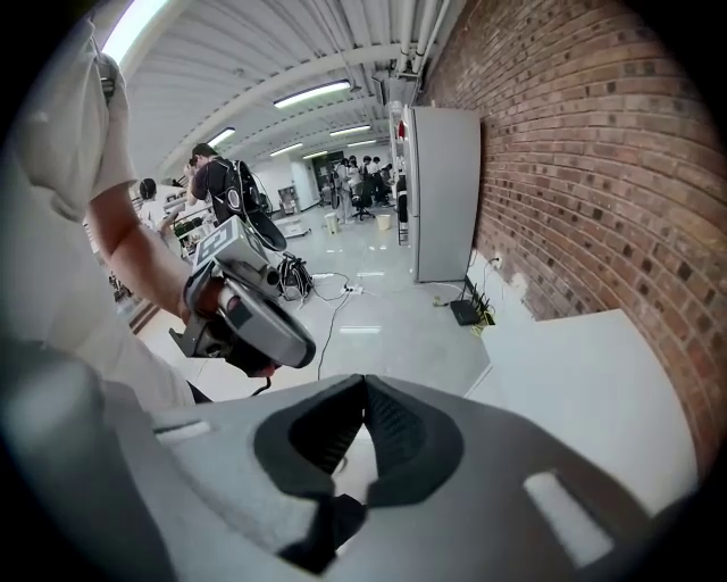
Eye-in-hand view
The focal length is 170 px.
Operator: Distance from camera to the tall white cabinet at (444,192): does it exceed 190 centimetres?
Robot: no
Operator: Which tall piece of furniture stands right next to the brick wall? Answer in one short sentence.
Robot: A tall, pale cabinet stands next to the brick wall.
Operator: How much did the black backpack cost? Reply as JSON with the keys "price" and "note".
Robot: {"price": null, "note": "The photo can't show what the backpack cost."}
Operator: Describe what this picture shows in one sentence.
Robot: A fisheye view over a gripper shows a person in a white top holding a handheld device in a bright indoor workspace, with a brick wall on the right and other people in the background.
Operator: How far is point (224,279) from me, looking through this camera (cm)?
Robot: 14
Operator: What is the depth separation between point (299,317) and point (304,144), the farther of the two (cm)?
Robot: 249
